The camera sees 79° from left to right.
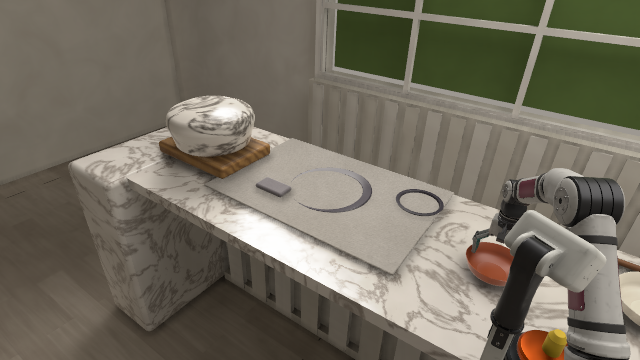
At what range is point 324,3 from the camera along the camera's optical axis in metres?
2.886

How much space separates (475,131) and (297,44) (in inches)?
64.96

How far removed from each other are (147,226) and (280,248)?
2.873 feet

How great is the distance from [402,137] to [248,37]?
5.791 ft

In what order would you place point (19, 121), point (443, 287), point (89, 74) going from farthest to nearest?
1. point (89, 74)
2. point (19, 121)
3. point (443, 287)

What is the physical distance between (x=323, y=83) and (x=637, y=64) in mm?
1967

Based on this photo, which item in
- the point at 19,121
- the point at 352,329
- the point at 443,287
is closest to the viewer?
the point at 443,287

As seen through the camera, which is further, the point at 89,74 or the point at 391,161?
the point at 89,74

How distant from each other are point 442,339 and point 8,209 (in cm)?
343.3

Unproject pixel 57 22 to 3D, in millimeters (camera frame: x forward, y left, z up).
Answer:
(3294, 2242, 1345)

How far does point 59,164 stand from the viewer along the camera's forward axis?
3669 mm

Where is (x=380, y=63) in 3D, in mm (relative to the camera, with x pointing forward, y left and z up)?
(2964, -465, 895)

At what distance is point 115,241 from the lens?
1.806 m

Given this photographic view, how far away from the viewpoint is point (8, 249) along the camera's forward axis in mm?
2647

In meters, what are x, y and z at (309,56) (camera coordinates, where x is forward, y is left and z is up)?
(3.255, 0.089, 1.042)

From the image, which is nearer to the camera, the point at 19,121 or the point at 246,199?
the point at 246,199

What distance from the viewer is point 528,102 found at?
2.484m

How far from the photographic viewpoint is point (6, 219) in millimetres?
2928

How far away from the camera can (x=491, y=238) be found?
1406 mm

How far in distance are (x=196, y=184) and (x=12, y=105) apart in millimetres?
2641

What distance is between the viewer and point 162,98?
4.363 m

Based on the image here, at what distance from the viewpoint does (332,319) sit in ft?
6.496

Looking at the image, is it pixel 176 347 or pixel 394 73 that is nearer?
pixel 176 347
